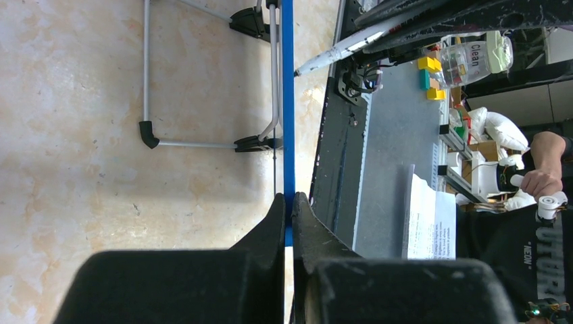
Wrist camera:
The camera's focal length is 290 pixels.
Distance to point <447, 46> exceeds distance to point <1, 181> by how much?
64.0 cm
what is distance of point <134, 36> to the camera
26.7 cm
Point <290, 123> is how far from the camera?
14.7 cm
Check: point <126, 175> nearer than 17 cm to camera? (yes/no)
no
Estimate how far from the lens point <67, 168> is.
22.5 cm
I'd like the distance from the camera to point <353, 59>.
51.4 cm
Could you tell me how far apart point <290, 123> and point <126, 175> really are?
18.3 cm
